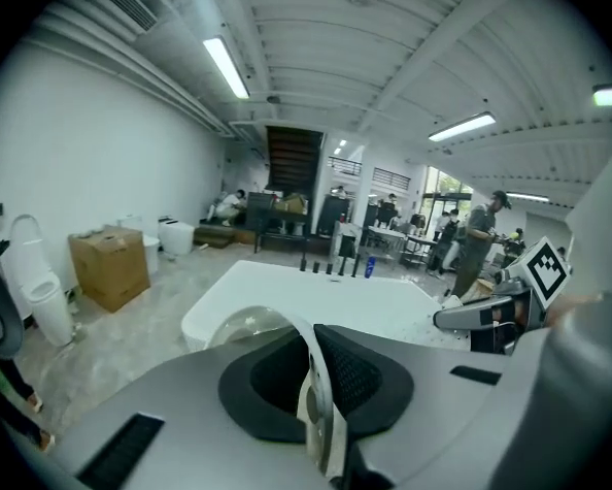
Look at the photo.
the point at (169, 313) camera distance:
113.1 cm
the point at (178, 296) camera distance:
137.7 cm
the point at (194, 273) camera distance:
186.3 cm
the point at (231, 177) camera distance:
419.1 cm
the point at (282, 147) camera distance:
360.3 cm
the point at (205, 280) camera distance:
178.7 cm
